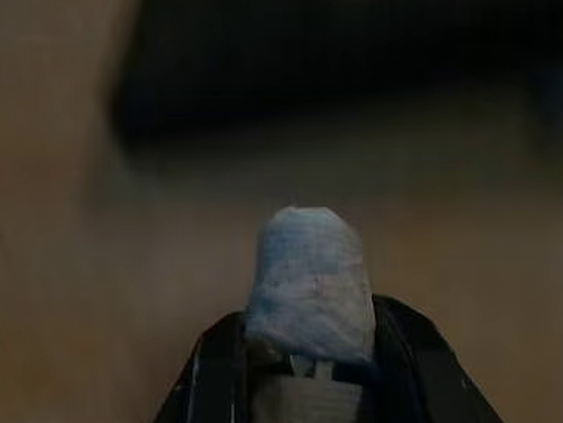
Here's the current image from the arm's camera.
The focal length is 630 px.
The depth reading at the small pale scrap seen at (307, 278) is 10.1cm.
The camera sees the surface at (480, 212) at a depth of 15.4cm.
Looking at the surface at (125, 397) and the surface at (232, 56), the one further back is the surface at (232, 56).
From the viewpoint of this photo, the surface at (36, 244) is 18.4cm away.
